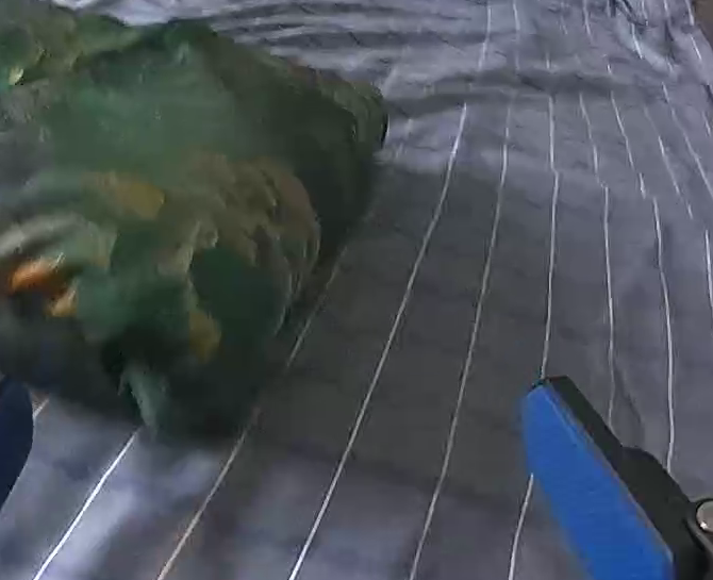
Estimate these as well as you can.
### am i right that point column 378, row 506 is further from camera than point column 469, row 293
1) No
2) Yes
1) No

### depth from camera for point column 499, row 350
1) 60 cm
2) 94 cm
3) 39 cm
4) 145 cm
3) 39 cm

### Report the depth value at point column 437, row 431.
1) 33 cm
2) 82 cm
3) 52 cm
1) 33 cm

